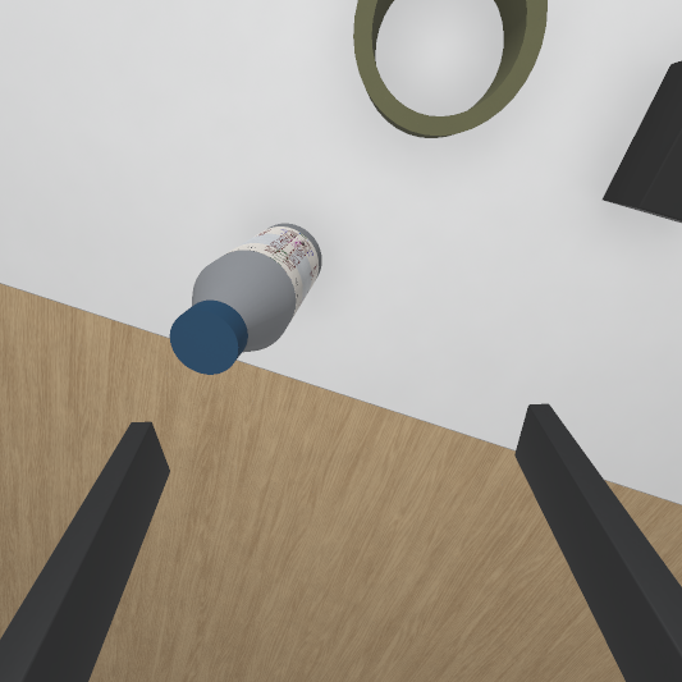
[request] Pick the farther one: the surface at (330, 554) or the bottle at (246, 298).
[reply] surface at (330, 554)
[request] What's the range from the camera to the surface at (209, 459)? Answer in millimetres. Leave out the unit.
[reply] 1236
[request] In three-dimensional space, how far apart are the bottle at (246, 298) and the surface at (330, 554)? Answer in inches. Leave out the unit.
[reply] 52.9
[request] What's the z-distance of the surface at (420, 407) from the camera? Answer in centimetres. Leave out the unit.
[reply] 35.8
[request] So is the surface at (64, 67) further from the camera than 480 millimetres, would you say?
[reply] Nope.
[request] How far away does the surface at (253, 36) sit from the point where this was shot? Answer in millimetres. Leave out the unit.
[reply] 262
